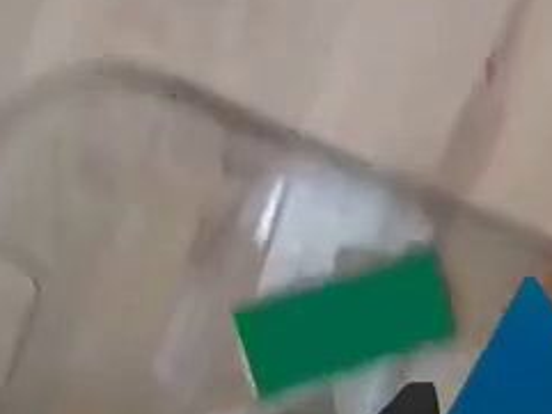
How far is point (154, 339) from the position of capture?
0.874 ft

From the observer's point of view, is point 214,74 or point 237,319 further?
point 214,74

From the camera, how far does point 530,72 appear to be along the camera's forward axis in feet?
0.771

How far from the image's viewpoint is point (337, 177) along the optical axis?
0.822ft

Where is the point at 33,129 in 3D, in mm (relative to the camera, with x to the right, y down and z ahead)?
(-78, -25, 275)

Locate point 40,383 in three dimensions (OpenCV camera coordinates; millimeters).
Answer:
(-81, 62, 277)

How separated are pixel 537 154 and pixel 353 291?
0.075 metres

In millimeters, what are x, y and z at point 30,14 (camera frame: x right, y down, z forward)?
(-77, -62, 274)

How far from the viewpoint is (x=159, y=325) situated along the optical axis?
266 mm

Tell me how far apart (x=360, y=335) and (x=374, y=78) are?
8.4 centimetres

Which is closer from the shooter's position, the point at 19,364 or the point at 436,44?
the point at 436,44

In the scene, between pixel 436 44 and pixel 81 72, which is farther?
pixel 81 72

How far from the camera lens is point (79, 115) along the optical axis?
0.271 m

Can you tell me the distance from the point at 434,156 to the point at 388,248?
3.4cm

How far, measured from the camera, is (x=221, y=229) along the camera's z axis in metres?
0.260

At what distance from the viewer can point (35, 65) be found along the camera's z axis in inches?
10.80

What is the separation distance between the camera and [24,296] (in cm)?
27.7

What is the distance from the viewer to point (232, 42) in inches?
10.17

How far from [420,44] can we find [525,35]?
1.34 inches

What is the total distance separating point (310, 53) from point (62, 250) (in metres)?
0.108

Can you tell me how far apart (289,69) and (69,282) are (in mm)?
105
